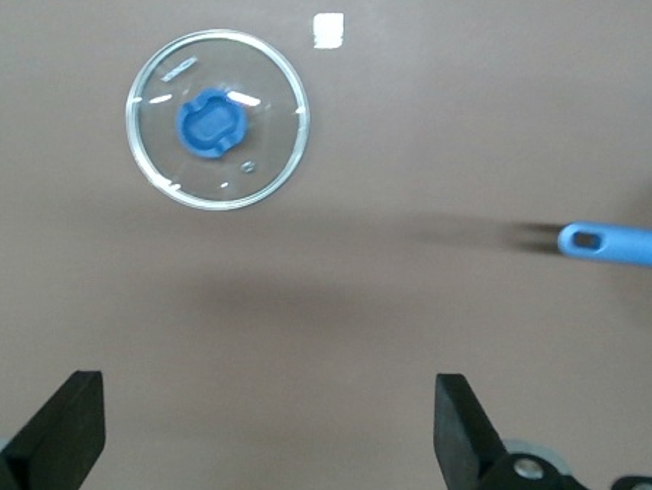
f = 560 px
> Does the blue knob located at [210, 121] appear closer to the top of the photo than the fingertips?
yes
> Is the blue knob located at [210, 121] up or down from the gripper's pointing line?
up
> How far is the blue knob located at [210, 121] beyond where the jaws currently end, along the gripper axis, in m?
0.340 m
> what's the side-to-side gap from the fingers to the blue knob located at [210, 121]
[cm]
7.5 cm left
